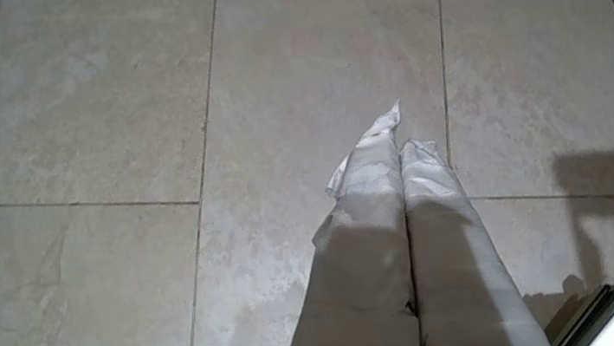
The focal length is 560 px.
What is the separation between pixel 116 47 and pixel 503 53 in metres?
0.559

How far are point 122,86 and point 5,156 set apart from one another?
0.187 m

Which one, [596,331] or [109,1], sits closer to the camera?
[596,331]

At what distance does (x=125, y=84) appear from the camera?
0.823 metres

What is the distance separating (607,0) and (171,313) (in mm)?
749

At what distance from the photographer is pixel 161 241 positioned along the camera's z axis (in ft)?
2.480

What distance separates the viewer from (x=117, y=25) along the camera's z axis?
85.0 centimetres

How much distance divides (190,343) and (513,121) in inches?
20.35

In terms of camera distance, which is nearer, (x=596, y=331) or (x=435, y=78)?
(x=596, y=331)

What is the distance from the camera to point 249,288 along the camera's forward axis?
72.7cm

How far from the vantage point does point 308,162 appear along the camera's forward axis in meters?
0.764

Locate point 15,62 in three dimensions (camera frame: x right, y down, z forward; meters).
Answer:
(-0.425, -0.163, 0.850)

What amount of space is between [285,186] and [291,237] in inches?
2.75

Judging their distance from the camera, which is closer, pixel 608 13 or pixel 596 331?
pixel 596 331

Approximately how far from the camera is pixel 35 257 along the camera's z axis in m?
0.769

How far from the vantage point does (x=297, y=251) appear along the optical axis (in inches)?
28.85

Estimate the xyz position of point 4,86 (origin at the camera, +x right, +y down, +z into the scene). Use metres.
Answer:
(-0.436, -0.126, 0.841)

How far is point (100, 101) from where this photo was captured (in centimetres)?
81.9

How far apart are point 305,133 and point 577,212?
0.375 m

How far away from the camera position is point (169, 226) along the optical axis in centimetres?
76.0

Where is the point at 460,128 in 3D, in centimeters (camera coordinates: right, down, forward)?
(21.0, -6.2, 75.6)
